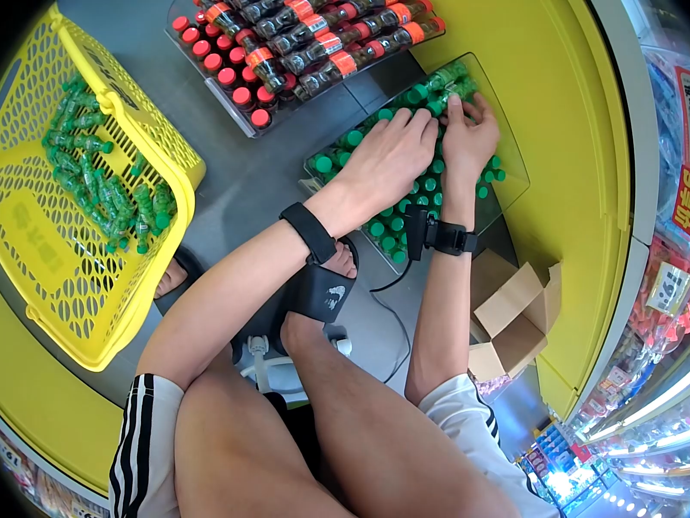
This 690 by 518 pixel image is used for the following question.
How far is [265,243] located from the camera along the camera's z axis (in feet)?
0.764

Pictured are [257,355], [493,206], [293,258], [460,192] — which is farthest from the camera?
[257,355]

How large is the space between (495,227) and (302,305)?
1.653 ft

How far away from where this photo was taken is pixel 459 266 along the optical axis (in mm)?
292

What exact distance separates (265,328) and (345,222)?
37.9 cm

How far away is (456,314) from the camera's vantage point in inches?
11.66

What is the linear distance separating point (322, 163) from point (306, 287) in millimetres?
224

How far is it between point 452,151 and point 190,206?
0.896 ft

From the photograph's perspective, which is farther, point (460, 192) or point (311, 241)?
point (460, 192)

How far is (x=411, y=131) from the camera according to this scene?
0.263 metres

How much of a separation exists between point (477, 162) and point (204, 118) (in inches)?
15.94

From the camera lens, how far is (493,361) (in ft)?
1.626

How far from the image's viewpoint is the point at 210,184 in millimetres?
400

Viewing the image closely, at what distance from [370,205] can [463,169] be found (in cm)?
11.8

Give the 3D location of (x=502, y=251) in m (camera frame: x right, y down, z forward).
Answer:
(0.419, -0.024, 0.618)

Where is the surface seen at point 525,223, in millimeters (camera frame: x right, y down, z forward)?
(387, -81, 470)

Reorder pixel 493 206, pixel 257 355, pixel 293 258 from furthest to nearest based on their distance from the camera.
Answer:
1. pixel 257 355
2. pixel 493 206
3. pixel 293 258

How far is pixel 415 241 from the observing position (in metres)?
0.333

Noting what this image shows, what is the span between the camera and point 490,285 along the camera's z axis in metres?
0.596

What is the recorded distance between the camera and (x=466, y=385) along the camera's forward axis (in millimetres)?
282

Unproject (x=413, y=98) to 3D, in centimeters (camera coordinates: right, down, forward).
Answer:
(9.0, -22.0, 30.4)

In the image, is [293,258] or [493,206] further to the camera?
[493,206]

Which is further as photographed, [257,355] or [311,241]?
[257,355]
